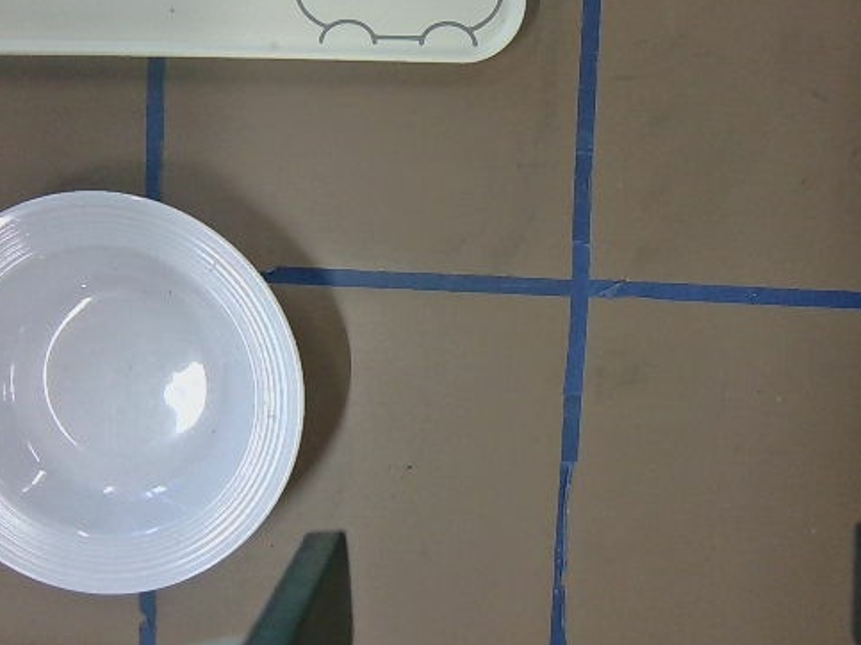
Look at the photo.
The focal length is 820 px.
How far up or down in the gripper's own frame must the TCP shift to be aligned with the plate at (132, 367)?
down: 41 mm

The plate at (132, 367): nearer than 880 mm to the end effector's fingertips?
yes

